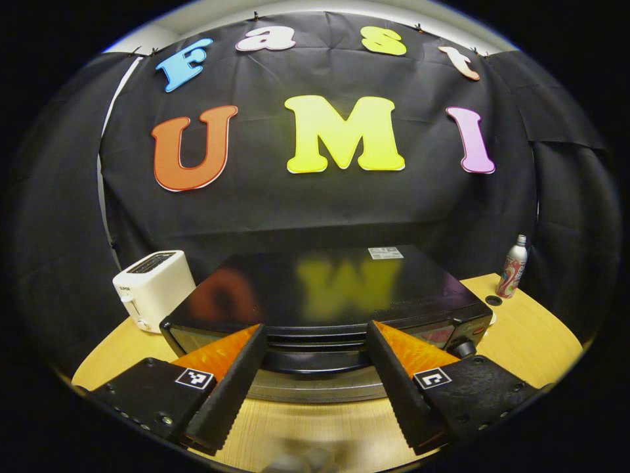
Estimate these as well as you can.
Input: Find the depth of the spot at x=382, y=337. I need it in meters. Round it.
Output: Around 0.11 meters
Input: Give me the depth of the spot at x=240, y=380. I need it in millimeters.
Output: Around 78 millimeters
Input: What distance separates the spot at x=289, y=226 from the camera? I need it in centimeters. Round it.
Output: Around 53 centimeters
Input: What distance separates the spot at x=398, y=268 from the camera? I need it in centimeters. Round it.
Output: Around 23 centimeters
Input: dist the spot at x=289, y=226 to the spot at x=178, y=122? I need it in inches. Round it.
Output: Around 21 inches
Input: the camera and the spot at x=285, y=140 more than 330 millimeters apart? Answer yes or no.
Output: Yes
